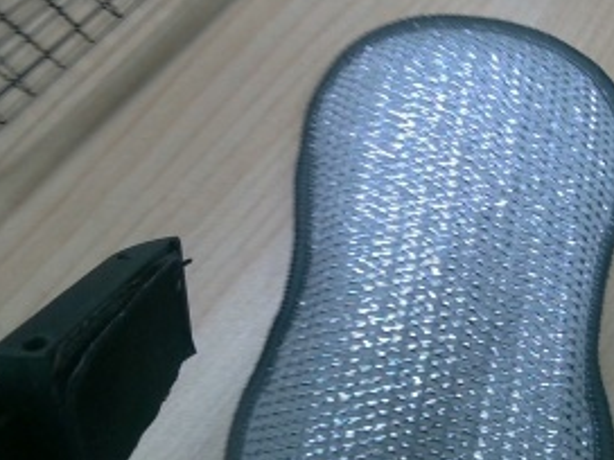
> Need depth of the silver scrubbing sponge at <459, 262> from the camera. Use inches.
5.5
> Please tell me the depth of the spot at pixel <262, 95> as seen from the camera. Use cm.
16.9
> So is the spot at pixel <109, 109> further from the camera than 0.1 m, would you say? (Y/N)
Y
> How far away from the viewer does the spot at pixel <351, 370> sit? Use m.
0.138
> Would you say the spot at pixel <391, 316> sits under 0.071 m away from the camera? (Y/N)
N
